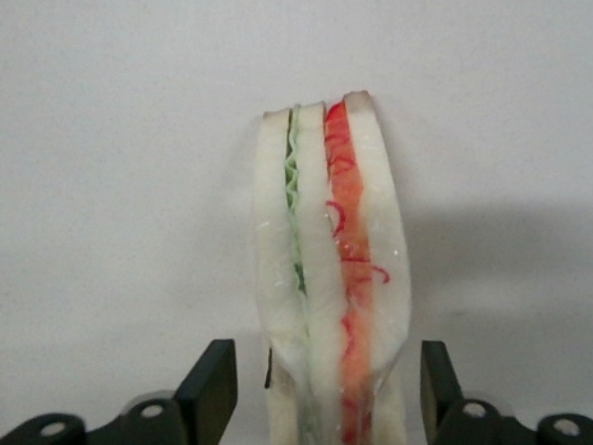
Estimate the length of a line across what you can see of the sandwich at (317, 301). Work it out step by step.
True span ~ 4.8 cm
Edges: (258, 307), (411, 292)
Apparent span = sqrt((411 - 258)**2 + (307 - 292)**2) = 154 px
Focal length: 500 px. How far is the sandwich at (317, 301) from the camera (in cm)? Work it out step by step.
Distance = focal length * true span / apparent span = 500 * 4.8 / 154 = 15.6 cm
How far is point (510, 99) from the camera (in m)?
0.215
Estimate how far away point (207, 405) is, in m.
0.128
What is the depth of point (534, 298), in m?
0.227
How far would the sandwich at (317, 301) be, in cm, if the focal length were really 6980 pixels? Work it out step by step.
Distance = focal length * true span / apparent span = 6980 * 4.8 / 154 = 217.6 cm
